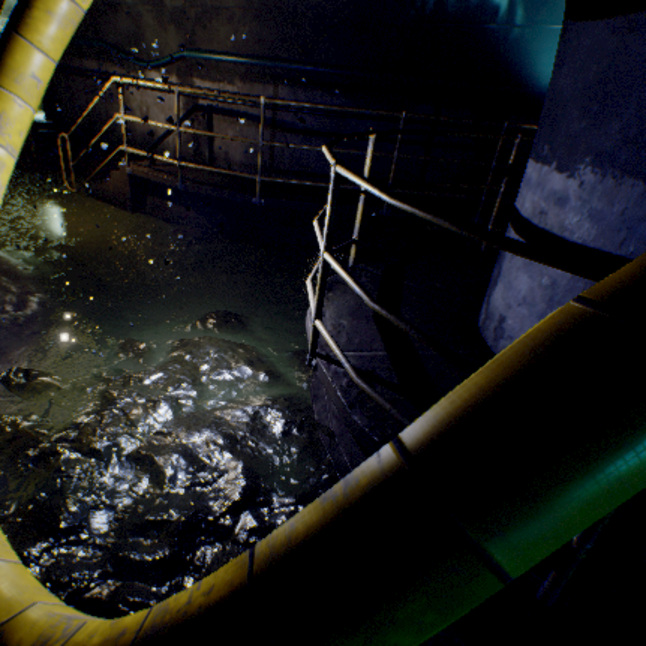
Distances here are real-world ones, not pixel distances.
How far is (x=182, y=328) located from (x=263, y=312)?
112cm

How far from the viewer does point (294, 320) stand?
18.9 feet

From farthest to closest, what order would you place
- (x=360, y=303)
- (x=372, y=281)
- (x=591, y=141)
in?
(x=372, y=281) > (x=360, y=303) > (x=591, y=141)

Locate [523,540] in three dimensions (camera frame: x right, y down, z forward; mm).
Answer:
(400, 441, 956)

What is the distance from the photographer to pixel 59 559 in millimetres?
2404

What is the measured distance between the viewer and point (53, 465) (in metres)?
3.05

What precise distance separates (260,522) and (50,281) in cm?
453

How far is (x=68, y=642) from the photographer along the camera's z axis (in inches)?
57.0

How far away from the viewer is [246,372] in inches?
171

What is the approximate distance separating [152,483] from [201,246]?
4.86 metres

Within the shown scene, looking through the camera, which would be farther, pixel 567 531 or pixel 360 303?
pixel 360 303

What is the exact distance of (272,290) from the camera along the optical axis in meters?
6.27

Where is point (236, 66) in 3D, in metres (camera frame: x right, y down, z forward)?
(-1.41, -3.94, 7.90)

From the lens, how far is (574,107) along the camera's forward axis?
3.04 metres

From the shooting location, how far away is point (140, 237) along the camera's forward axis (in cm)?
799

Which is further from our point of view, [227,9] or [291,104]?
[227,9]

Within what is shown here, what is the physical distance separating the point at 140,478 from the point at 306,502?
1162 mm

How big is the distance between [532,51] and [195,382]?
714cm

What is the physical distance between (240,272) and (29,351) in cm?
344

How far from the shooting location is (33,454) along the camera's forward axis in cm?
307

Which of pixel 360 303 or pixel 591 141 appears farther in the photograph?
pixel 360 303

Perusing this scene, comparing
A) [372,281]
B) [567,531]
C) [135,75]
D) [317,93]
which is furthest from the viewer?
[135,75]

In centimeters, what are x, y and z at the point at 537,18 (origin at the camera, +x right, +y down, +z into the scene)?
(296, -422, 757)
